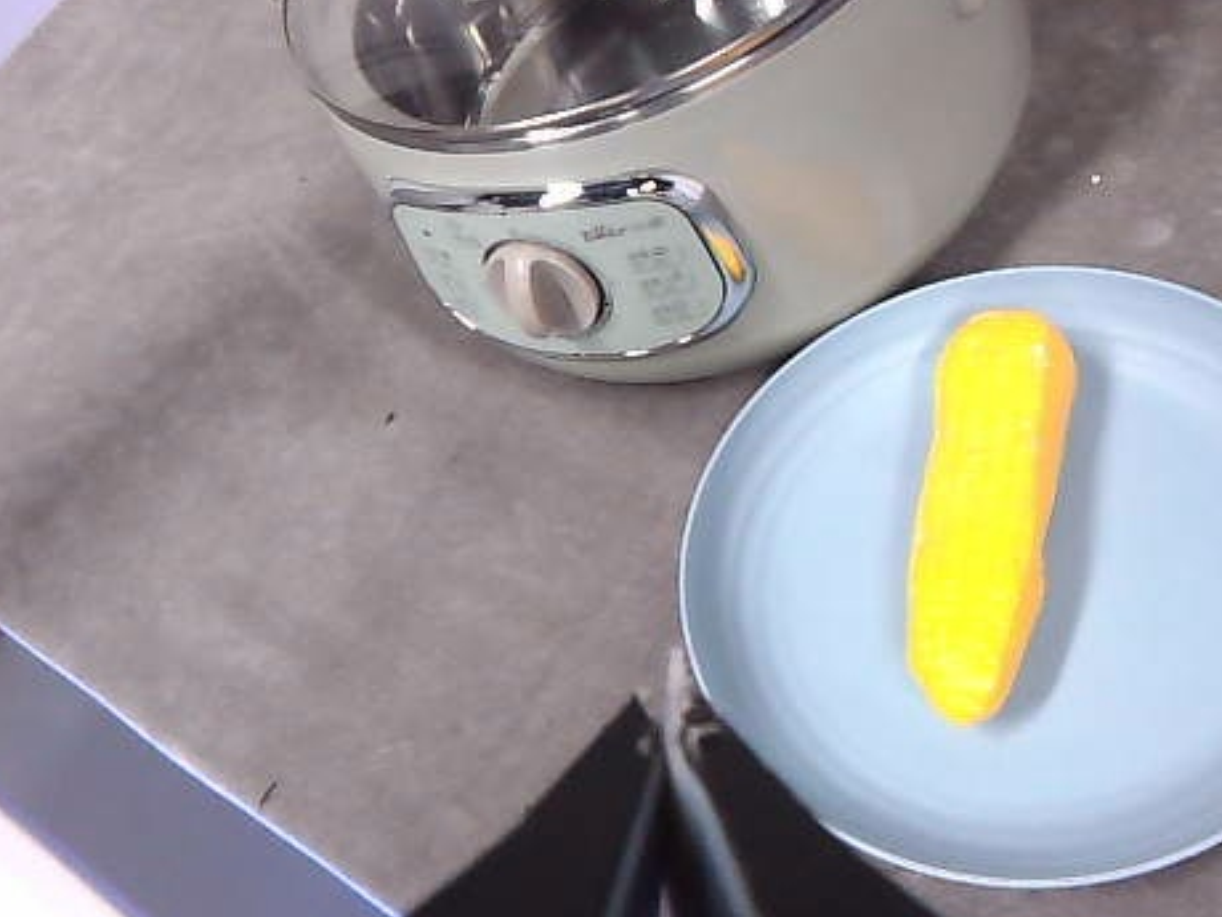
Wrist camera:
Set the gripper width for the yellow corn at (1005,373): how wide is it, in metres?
0.036 m
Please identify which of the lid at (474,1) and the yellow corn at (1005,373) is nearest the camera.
the yellow corn
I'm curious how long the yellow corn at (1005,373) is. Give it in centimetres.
12.7 cm
